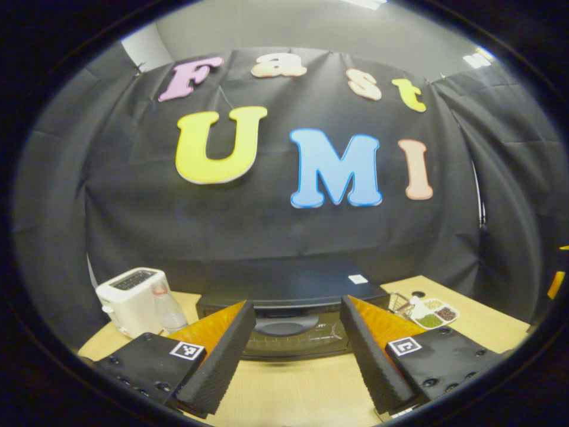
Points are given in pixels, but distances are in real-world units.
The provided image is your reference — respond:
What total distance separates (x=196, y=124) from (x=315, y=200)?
1.847 feet

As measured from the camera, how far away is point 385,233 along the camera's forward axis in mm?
673

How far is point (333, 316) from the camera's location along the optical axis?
0.265 metres

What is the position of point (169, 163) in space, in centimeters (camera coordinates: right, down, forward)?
(-42.9, -21.3, 58.8)

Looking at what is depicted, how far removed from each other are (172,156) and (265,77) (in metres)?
0.553

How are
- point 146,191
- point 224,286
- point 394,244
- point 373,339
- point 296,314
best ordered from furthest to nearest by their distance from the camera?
point 394,244 → point 146,191 → point 224,286 → point 296,314 → point 373,339

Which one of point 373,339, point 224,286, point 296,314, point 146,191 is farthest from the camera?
point 146,191

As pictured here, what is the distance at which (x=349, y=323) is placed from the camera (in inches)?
4.13

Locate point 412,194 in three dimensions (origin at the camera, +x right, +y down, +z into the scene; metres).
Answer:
(0.555, -0.097, 0.688)

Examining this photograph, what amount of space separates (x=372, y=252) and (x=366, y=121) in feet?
2.058

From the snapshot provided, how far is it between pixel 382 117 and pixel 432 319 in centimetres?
91.6

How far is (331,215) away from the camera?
652mm

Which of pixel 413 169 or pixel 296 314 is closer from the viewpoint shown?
pixel 296 314

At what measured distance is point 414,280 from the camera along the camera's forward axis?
623 mm

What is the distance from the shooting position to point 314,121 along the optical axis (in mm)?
654

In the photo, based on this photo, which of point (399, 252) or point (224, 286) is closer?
point (224, 286)

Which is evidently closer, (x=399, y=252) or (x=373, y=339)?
(x=373, y=339)

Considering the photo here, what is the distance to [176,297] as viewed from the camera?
0.556 m

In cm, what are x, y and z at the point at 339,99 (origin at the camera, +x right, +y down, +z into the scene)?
(23.6, -56.7, 66.5)

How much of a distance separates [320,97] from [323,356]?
988 mm

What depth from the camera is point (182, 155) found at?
594 mm

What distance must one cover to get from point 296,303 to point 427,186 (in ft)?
2.752

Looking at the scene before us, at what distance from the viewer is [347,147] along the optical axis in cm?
66.1
